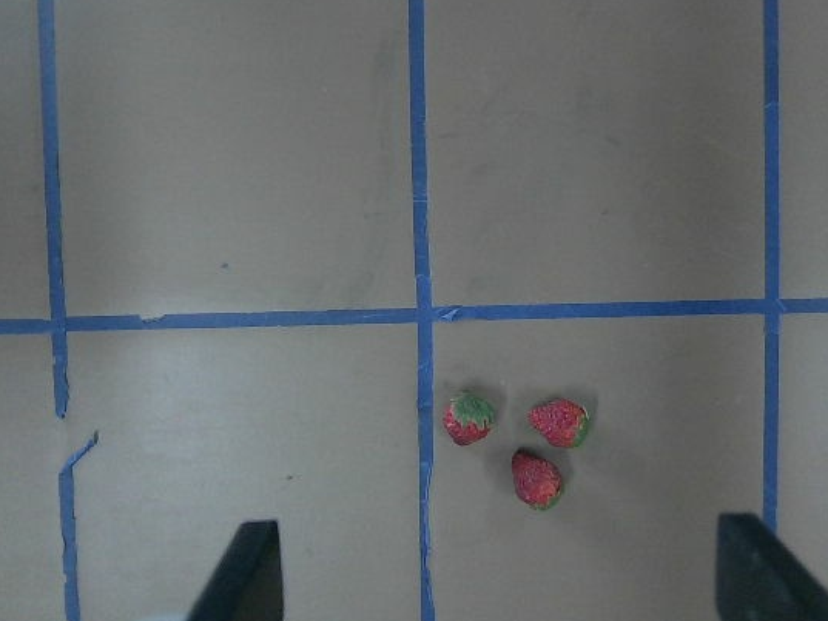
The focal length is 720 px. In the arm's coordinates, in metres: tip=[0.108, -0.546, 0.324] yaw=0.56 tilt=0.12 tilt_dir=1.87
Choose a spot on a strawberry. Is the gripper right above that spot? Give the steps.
Strawberry: at (558, 419)
Where the gripper would land: (450, 366)
Offset right in the picture ~ 0.069 m
Offset up in the picture ~ -0.034 m
Picture right, in the arm's axes = (cos(yaw), sin(yaw)) = (cos(0.56), sin(0.56)) = (0.847, 0.531)
Picture up, in the arm's axes = (-sin(yaw), cos(yaw)) = (-0.531, 0.847)
Move = offset right * picture right + offset up * picture up = 0.069 * (0.847, 0.531) + (-0.034) * (-0.531, 0.847) = (0.076, 0.008) m
New position = tip + move = (0.108, -0.546) + (0.076, 0.008) = (0.184, -0.538) m
Distance to move = sqrt(0.076**2 + 0.008**2) = 0.076 m
Lined up (within 0.02 m)? 0.076 >= 0.02, so no
